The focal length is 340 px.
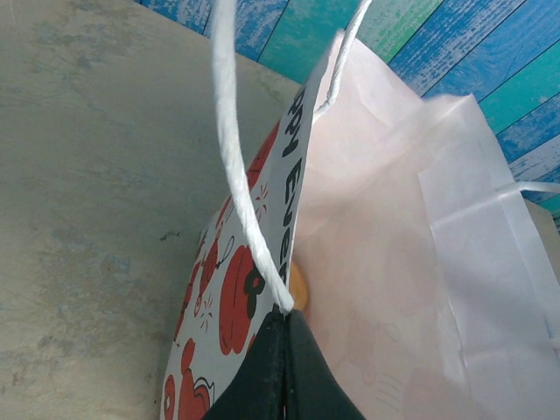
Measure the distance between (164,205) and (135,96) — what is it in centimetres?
14.8

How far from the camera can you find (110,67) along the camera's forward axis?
413 millimetres

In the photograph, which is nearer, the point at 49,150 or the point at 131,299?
the point at 131,299

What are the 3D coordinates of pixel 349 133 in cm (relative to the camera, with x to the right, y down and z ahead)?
(4.4, -4.9, 22.0)

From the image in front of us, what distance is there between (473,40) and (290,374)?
615 mm

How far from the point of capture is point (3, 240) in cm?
28.5

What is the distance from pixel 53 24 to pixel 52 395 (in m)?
0.402

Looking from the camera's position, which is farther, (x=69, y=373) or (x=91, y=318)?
(x=91, y=318)

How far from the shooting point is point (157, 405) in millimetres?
284

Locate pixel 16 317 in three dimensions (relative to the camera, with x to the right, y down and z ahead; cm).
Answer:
(-20.9, 8.4, 26.6)

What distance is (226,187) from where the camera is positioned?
1.361ft

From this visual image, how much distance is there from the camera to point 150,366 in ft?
0.966

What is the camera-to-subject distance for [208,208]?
39.0 cm

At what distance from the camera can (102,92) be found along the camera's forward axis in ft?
1.287

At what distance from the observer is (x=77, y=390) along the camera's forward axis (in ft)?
0.866

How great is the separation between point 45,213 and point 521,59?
0.683 meters

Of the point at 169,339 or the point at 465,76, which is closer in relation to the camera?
the point at 169,339

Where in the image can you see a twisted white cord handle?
(233, 149)
